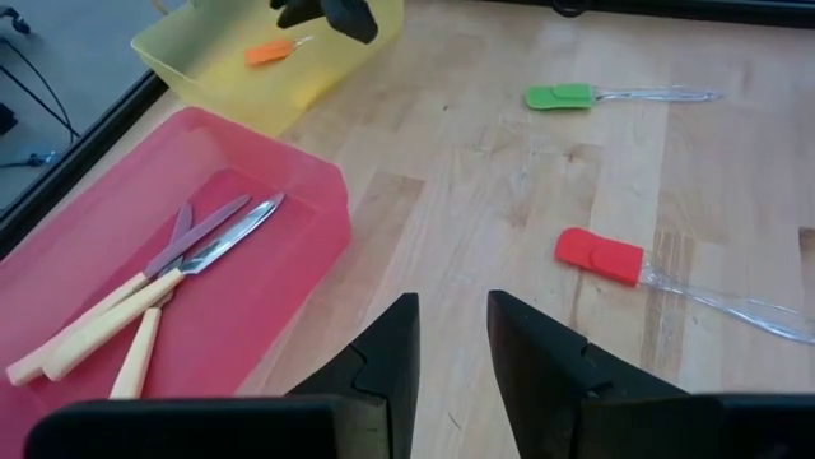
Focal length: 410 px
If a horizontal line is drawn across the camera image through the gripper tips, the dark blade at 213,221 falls above it.
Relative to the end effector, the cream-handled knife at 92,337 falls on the left.
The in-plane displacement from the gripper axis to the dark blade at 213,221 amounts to 19 centimeters to the left and 6 centimeters down.
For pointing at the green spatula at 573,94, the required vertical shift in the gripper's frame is up.
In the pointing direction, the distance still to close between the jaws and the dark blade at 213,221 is 25 centimeters.
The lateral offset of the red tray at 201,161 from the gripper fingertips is 21 centimeters to the left.
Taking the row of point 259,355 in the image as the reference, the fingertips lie above it.
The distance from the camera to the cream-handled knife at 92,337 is 30 centimeters.
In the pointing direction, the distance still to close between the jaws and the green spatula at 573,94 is 32 centimeters.
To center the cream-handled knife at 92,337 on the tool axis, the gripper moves 25 centimeters to the left and 12 centimeters down.
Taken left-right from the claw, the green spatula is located 14 centimeters to the right.
